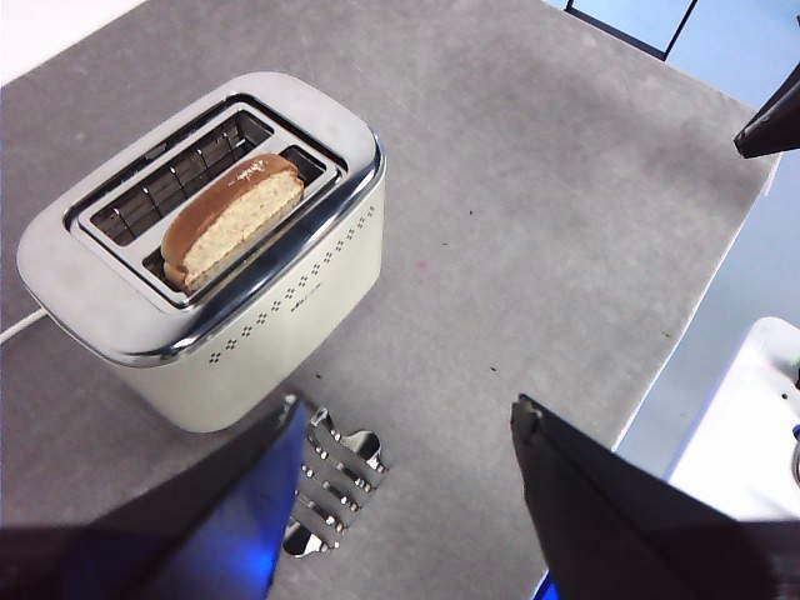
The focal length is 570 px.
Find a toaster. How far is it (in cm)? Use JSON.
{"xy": [204, 353], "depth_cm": 36.8}
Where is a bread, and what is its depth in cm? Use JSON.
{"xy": [256, 193], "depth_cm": 35.3}
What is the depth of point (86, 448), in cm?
49.0
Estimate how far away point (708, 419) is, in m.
0.530
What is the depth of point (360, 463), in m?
0.496
